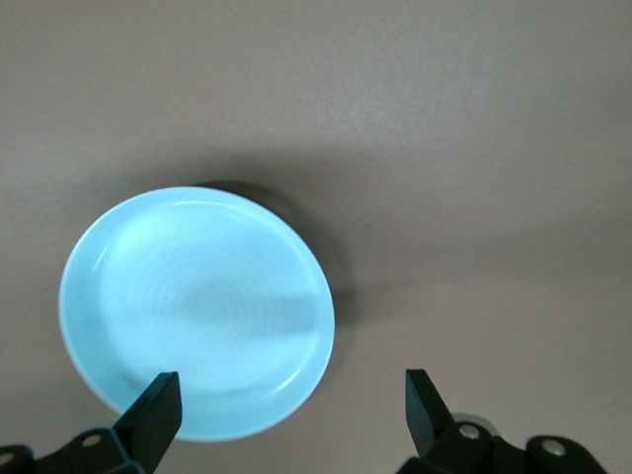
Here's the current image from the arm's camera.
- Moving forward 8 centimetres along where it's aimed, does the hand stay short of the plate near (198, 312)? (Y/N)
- Y
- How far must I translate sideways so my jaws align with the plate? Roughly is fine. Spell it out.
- left: seven centimetres
